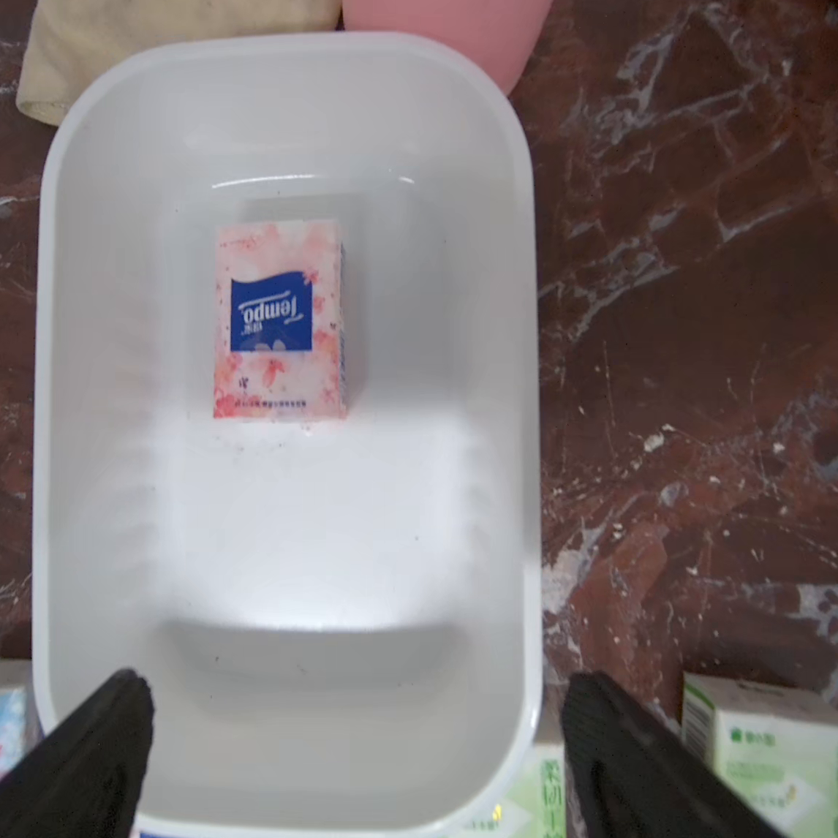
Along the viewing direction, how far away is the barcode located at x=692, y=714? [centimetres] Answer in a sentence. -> The barcode located at x=692, y=714 has a depth from the camera of 20.1cm.
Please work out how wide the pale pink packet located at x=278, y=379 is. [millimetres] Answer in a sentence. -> A grasp on the pale pink packet located at x=278, y=379 requires a jaw opening of about 49mm.
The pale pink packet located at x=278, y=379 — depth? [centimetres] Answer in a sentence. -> Seen from the camera, the pale pink packet located at x=278, y=379 lies at a depth of 19.3cm.
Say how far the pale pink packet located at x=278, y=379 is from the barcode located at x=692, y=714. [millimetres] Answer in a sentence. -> The straight-line distance between the pale pink packet located at x=278, y=379 and the barcode located at x=692, y=714 is 211mm.
